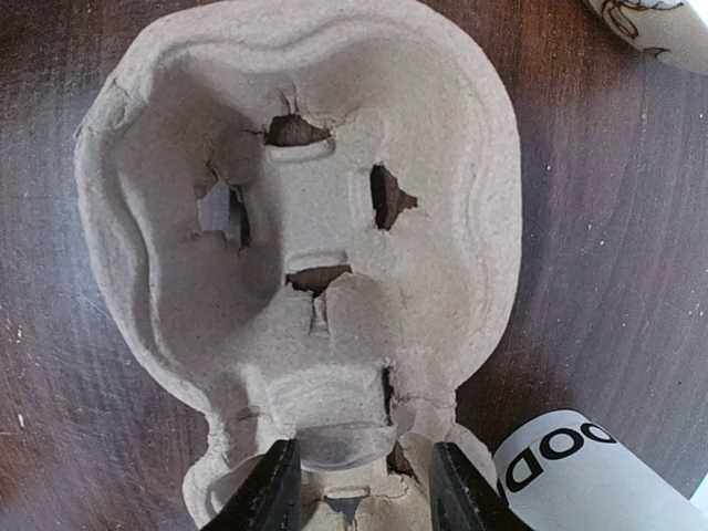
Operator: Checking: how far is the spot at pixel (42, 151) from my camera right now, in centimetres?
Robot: I'd estimate 10.8 cm.
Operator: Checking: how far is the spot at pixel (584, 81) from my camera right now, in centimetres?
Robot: I'd estimate 11.7 cm.
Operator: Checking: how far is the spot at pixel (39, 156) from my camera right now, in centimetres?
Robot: I'd estimate 10.8 cm.
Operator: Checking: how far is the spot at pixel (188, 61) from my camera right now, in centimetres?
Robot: I'd estimate 6.8 cm.
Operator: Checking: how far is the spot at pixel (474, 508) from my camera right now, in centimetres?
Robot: I'd estimate 6.2 cm.
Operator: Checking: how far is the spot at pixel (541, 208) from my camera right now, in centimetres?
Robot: I'd estimate 12.8 cm.
